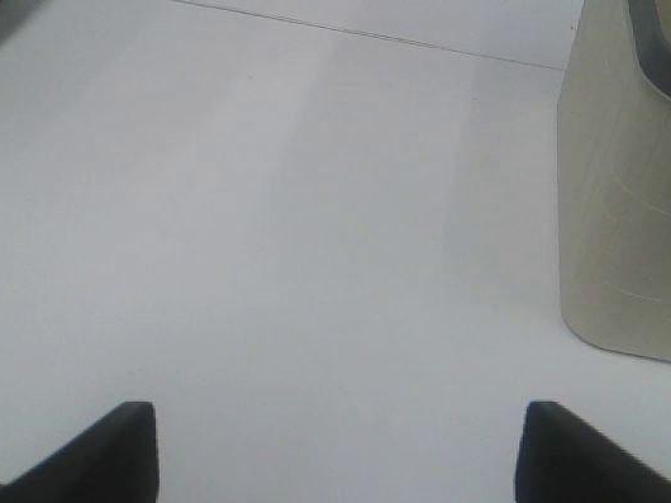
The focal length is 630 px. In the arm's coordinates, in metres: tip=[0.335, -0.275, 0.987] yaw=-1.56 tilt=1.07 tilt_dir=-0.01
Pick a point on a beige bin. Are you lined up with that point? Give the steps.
Beige bin: pixel (655, 216)
Going straight down, the gripper lands: below the picture
Offset right in the picture ≈ 0.176 m
Offset up in the picture ≈ 0.188 m
Picture right, in the arm's axes = (cos(yaw), sin(yaw)) = (cos(-1.56), sin(-1.56)) = (0.011, -1.000)
Picture up, in the arm's axes = (-sin(yaw), cos(yaw)) = (1.000, 0.011)
Move = offset right × picture right + offset up × picture up = 0.176 × (0.011, -1.000) + 0.188 × (1.000, 0.011) = (0.190, -0.174) m
New position = tip + move = (0.335, -0.275) + (0.190, -0.174) = (0.525, -0.449) m
Length of the move = √(0.190² + (-0.174)²) = 0.258 m
Lined up (within 0.02 m)? 0.258 ≥ 0.02, so no
